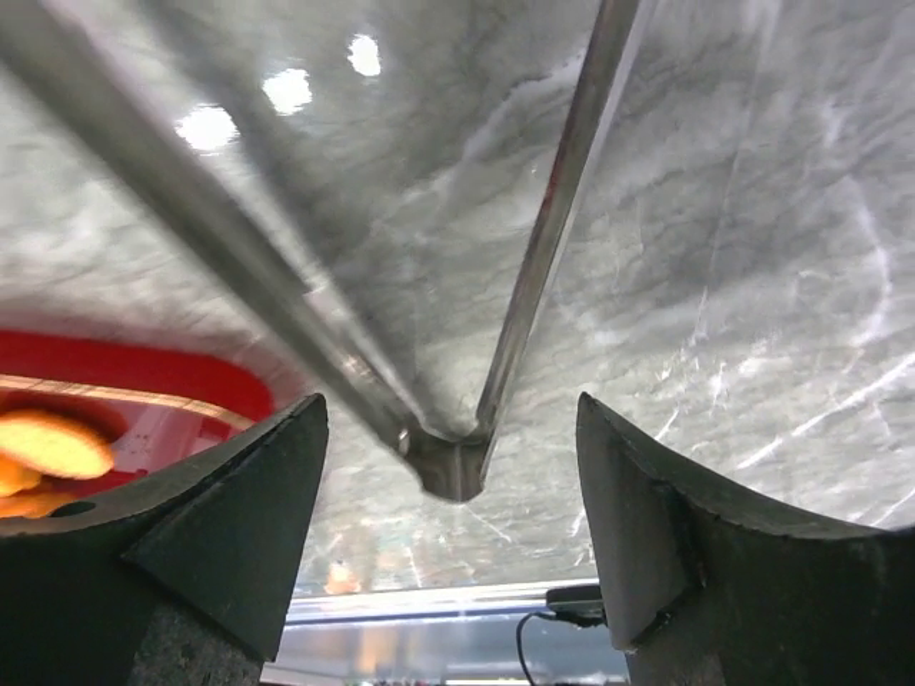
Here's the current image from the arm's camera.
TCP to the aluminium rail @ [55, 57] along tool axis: 19 mm.
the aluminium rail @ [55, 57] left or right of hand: Left.
